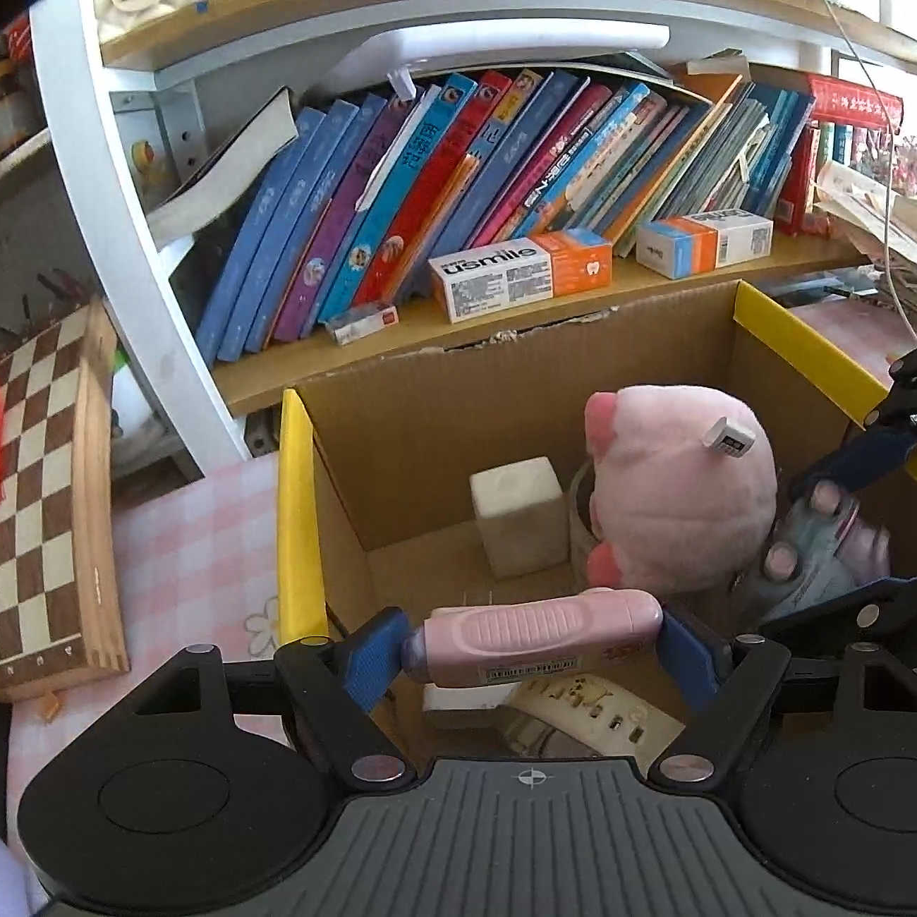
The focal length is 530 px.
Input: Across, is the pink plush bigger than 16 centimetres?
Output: No
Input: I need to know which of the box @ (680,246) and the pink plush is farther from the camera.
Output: The box
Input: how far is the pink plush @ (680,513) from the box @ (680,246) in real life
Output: 33.2 centimetres
